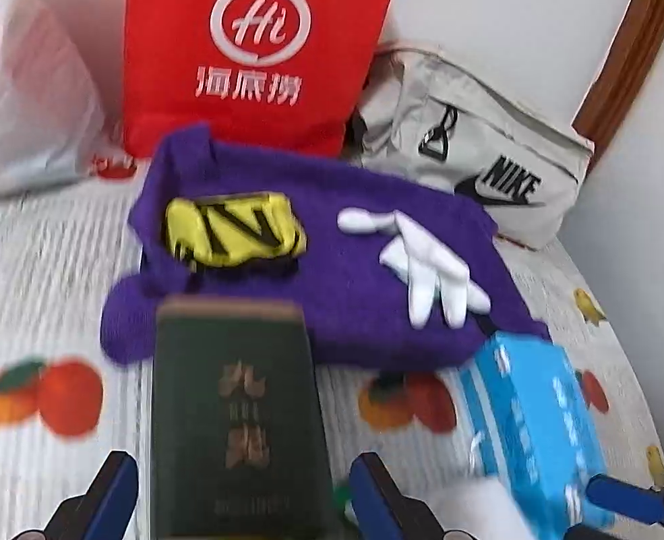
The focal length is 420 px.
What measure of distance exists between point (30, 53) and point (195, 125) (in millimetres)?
162

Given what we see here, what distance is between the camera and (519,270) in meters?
0.477

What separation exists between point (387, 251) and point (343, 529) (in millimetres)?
234

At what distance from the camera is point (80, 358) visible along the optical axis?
214 millimetres

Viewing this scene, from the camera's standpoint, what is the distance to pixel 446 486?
246 mm

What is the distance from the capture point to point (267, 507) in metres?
0.142

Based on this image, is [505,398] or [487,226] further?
[487,226]

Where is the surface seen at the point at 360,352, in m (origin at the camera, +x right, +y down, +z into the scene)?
(0.019, 0.053, 0.267)

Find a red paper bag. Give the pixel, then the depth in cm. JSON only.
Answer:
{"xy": [257, 21], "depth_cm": 31.0}

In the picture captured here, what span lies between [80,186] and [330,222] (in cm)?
23.2

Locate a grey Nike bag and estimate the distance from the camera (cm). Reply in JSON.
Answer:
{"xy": [473, 162], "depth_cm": 43.6}

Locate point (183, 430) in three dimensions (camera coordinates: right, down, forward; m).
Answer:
(-0.060, 0.065, 0.152)

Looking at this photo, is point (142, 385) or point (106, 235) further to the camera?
point (106, 235)

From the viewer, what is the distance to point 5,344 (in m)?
0.199

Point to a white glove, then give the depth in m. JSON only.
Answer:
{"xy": [425, 262], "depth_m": 0.341}

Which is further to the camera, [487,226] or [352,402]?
[487,226]

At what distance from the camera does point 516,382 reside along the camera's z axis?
0.258 metres

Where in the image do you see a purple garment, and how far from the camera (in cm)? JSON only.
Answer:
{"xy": [338, 304], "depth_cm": 31.3}

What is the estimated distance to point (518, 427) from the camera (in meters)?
0.245

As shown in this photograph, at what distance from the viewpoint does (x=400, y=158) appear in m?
0.440

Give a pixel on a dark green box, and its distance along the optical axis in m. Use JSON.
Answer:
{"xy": [238, 425], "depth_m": 0.162}

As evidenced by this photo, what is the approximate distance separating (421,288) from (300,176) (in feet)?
0.518
